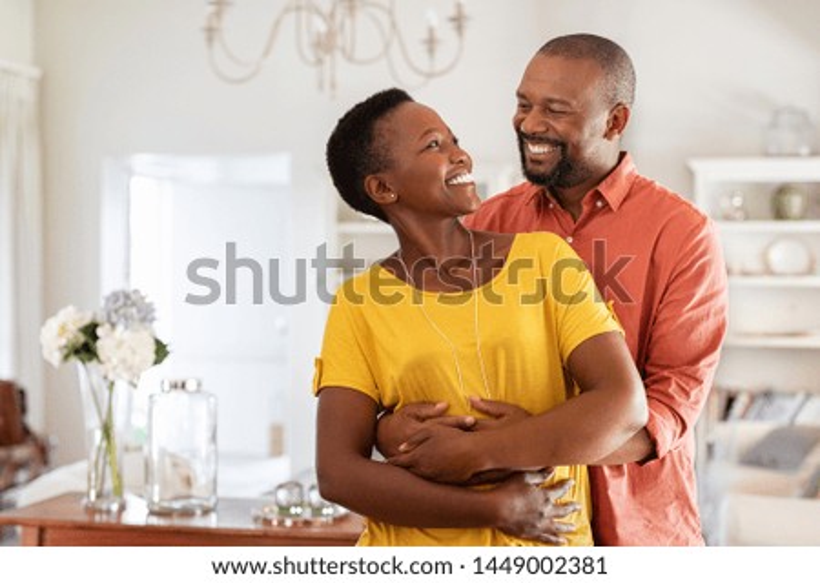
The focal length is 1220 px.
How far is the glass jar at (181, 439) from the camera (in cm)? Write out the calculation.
Endpoints: (181, 378), (181, 515)
Physical size ≈ 29.9 cm
Size in the image = 515 - 378 = 137 px
Distance = focal length · physical size / size in the image = 1220 · 29.9 / 137 = 266.3 cm
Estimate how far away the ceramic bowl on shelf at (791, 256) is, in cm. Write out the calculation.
Endpoints: (764, 256), (813, 256)
Physical size ≈ 21.7 cm
Size in the image = 813 - 764 = 49 px
Distance = focal length · physical size / size in the image = 1220 · 21.7 / 49 = 540.3 cm
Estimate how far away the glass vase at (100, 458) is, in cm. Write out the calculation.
Endpoints: (96, 365), (103, 511)
Physical size ≈ 33.9 cm
Size in the image = √((103 - 96)² + (511 - 365)²) = 146 px
Distance = focal length · physical size / size in the image = 1220 · 33.9 / 146 = 283.3 cm
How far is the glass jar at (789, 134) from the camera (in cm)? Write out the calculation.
Endpoints: (789, 106), (789, 156)
Physical size ≈ 21.9 cm
Size in the image = 156 - 106 = 50 px
Distance = focal length · physical size / size in the image = 1220 · 21.9 / 50 = 534.4 cm
